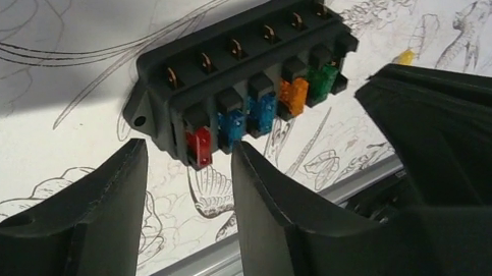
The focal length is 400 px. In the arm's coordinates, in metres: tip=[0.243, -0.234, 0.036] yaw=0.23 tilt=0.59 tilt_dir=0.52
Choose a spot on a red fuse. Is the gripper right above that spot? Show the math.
Red fuse: at (198, 141)
Where the gripper would land: (164, 132)
Offset right in the picture ≈ 0.008 m
Offset up in the picture ≈ 0.000 m
Picture right, in the arm's axes = (cos(yaw), sin(yaw)) = (cos(0.23), sin(0.23)) = (0.974, 0.228)
Picture up, in the arm's axes = (-sin(yaw), cos(yaw)) = (-0.228, 0.974)
Move = offset right × picture right + offset up × picture up = 0.008 × (0.974, 0.228) + 0.000 × (-0.228, 0.974) = (0.008, 0.002) m
Target = tip + move = (0.243, -0.234) + (0.008, 0.002) = (0.251, -0.232) m
Distance to move = √(0.008² + 0.002²) = 0.008 m
Lined up (within 0.02 m)? 0.008 < 0.02, so yes
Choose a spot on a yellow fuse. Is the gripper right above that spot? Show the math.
Yellow fuse: at (292, 93)
Where the gripper would land: (164, 132)
Offset right in the picture ≈ 0.055 m
Offset up in the picture ≈ 0.003 m
Picture right, in the arm's axes = (cos(yaw), sin(yaw)) = (cos(0.23), sin(0.23)) = (0.974, 0.228)
Picture up, in the arm's axes = (-sin(yaw), cos(yaw)) = (-0.228, 0.974)
Move = offset right × picture right + offset up × picture up = 0.055 × (0.974, 0.228) + 0.003 × (-0.228, 0.974) = (0.053, 0.015) m
Target = tip + move = (0.243, -0.234) + (0.053, 0.015) = (0.296, -0.219) m
Distance to move = √(0.053² + 0.015²) = 0.055 m
Lined up (within 0.02 m)? 0.055 ≥ 0.02, so no
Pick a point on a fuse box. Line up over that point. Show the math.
Fuse box: at (216, 85)
Where the gripper would land: (164, 132)
Offset right in the picture ≈ 0.021 m
Offset up in the picture ≈ 0.017 m
Picture right, in the arm's axes = (cos(yaw), sin(yaw)) = (cos(0.23), sin(0.23)) = (0.974, 0.228)
Picture up, in the arm's axes = (-sin(yaw), cos(yaw)) = (-0.228, 0.974)
Move = offset right × picture right + offset up × picture up = 0.021 × (0.974, 0.228) + 0.017 × (-0.228, 0.974) = (0.017, 0.021) m
Target = tip + move = (0.243, -0.234) + (0.017, 0.021) = (0.260, -0.213) m
Distance to move = √(0.017² + 0.021²) = 0.027 m
Lined up already (within 0.02 m)? 0.027 ≥ 0.02, so no
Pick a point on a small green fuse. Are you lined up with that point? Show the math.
Small green fuse: at (320, 77)
Where the gripper would land: (164, 132)
Offset right in the picture ≈ 0.072 m
Offset up in the picture ≈ 0.004 m
Picture right, in the arm's axes = (cos(yaw), sin(yaw)) = (cos(0.23), sin(0.23)) = (0.974, 0.228)
Picture up, in the arm's axes = (-sin(yaw), cos(yaw)) = (-0.228, 0.974)
Move = offset right × picture right + offset up × picture up = 0.072 × (0.974, 0.228) + 0.004 × (-0.228, 0.974) = (0.069, 0.020) m
Target = tip + move = (0.243, -0.234) + (0.069, 0.020) = (0.312, -0.214) m
Distance to move = √(0.069² + 0.020²) = 0.072 m
Lined up (within 0.02 m)? 0.072 ≥ 0.02, so no
